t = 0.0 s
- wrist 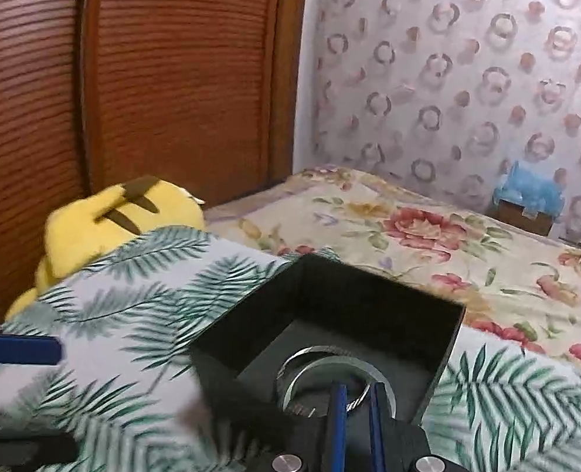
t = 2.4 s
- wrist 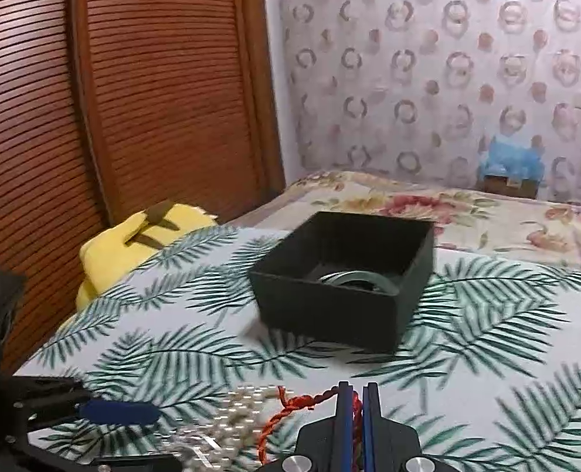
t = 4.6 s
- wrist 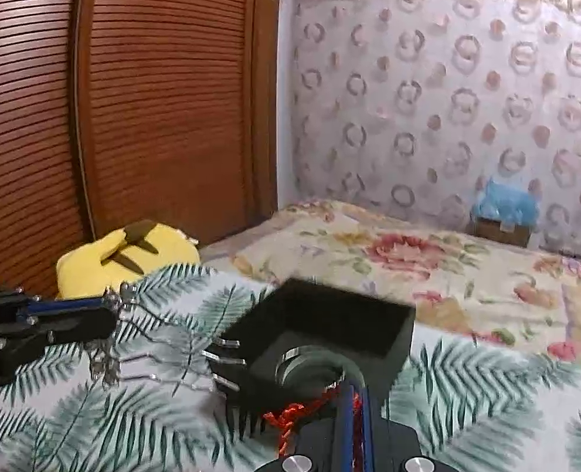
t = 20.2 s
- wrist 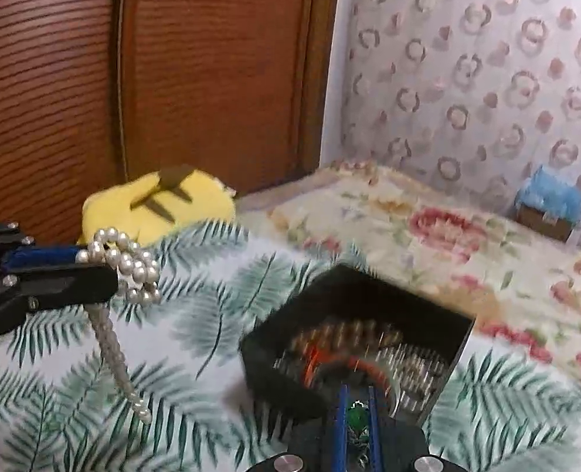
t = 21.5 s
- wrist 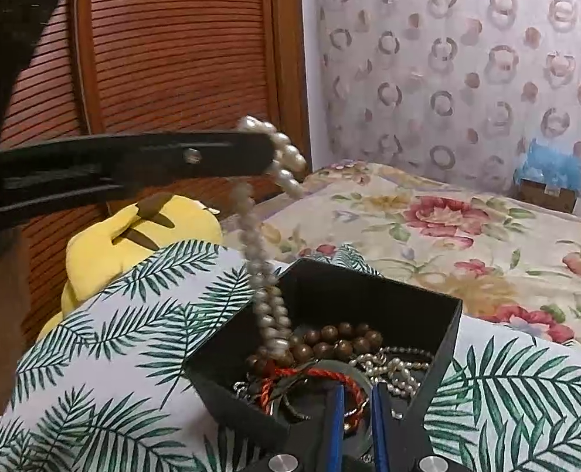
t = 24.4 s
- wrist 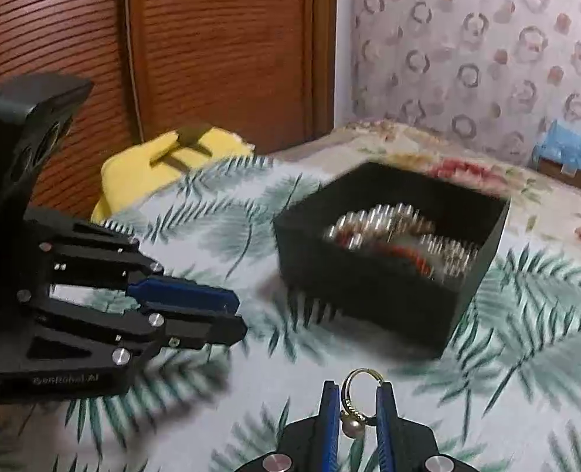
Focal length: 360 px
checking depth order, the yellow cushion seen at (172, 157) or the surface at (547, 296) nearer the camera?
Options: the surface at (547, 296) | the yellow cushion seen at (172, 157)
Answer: the surface at (547, 296)
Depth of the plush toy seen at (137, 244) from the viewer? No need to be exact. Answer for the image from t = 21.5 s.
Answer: 2 feet.
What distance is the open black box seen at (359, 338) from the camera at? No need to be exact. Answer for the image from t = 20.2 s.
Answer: 1 foot.
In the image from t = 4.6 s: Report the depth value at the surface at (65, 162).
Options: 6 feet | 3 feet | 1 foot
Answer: 3 feet
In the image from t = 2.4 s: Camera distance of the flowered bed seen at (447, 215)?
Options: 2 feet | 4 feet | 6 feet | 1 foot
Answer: 4 feet
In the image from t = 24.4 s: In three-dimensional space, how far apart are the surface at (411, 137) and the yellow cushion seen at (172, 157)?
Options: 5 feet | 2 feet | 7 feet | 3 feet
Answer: 3 feet
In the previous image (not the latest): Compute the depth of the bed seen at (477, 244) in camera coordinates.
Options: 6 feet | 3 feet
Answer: 3 feet
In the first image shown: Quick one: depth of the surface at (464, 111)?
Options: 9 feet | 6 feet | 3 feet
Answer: 6 feet
